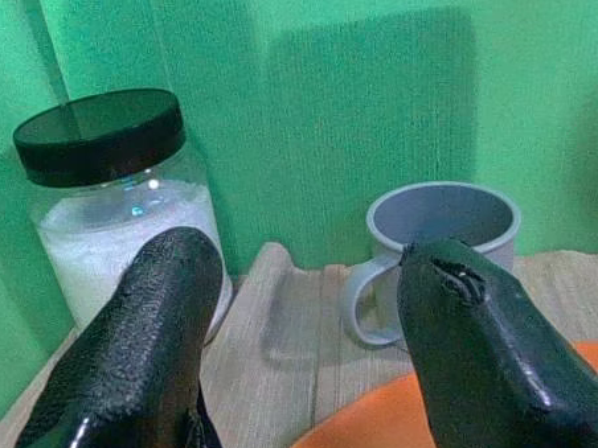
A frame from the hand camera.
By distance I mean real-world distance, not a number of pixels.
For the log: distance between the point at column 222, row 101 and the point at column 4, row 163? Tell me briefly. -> About 5.6 inches apart.
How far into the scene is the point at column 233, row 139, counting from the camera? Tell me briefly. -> About 14.6 inches from the camera.
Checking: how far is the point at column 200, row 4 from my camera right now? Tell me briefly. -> Maybe 12.9 inches.
